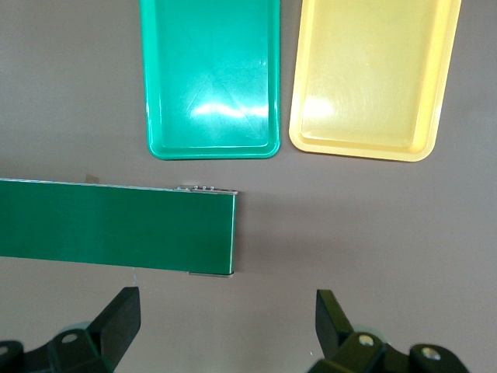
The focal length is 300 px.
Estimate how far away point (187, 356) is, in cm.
65.9
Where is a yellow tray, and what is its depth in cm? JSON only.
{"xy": [373, 57], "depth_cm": 55.0}
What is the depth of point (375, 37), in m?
0.545
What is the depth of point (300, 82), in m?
0.559
